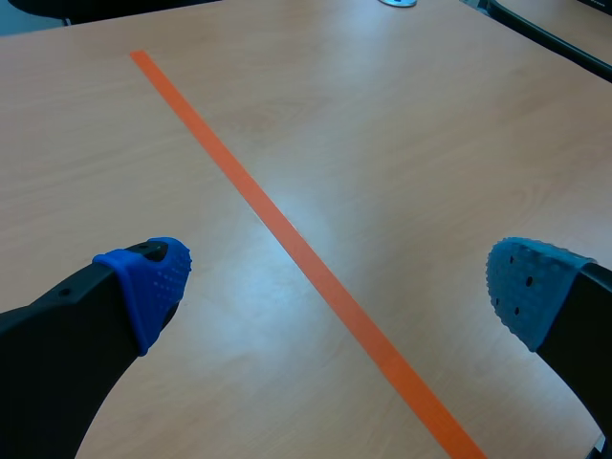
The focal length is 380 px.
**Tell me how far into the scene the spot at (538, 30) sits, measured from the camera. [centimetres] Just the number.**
63.2

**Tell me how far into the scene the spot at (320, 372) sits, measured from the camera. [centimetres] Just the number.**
25.5

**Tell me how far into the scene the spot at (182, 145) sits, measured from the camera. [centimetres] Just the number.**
35.6

